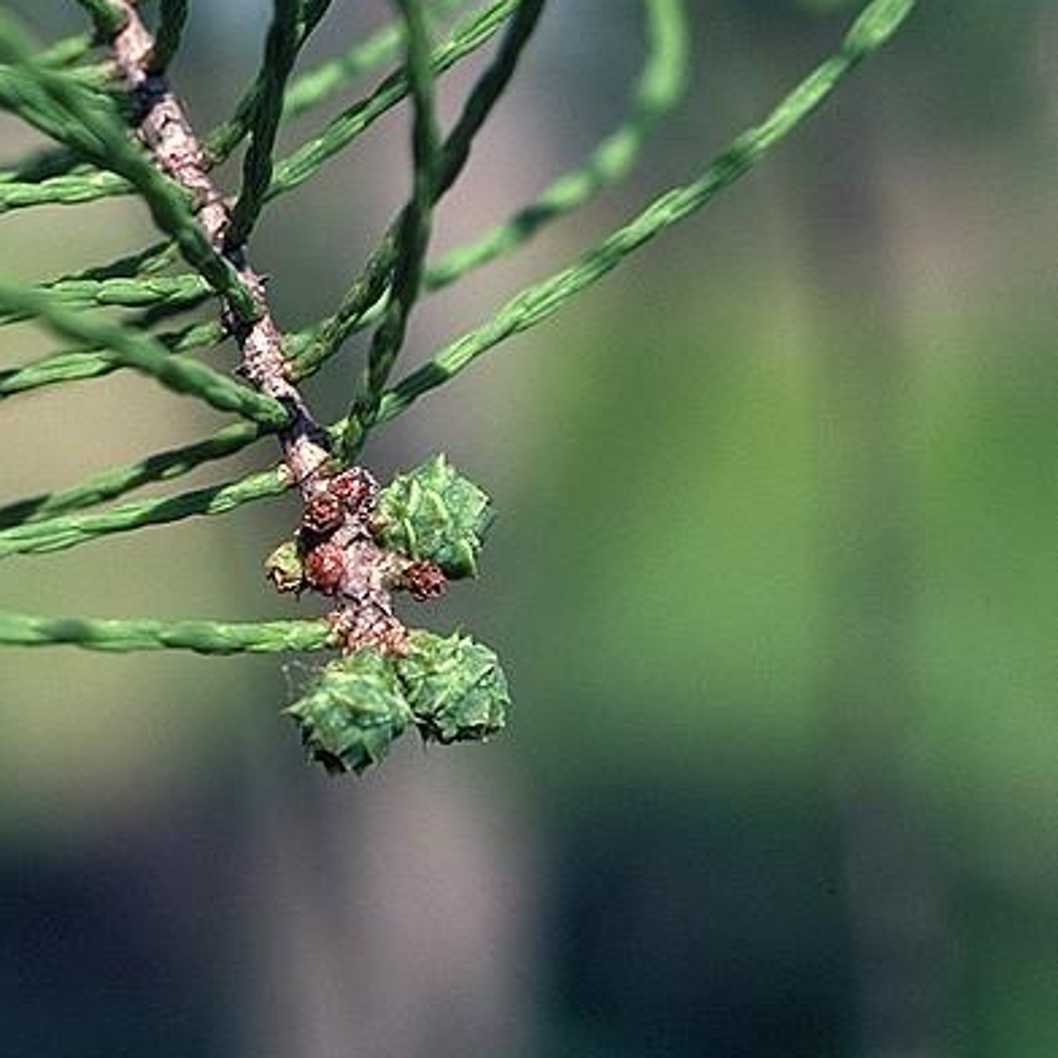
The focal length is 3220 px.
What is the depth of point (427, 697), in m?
0.330
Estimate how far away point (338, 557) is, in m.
0.338
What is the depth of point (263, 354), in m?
0.339
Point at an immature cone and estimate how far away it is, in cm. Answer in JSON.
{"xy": [352, 713], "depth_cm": 32.8}
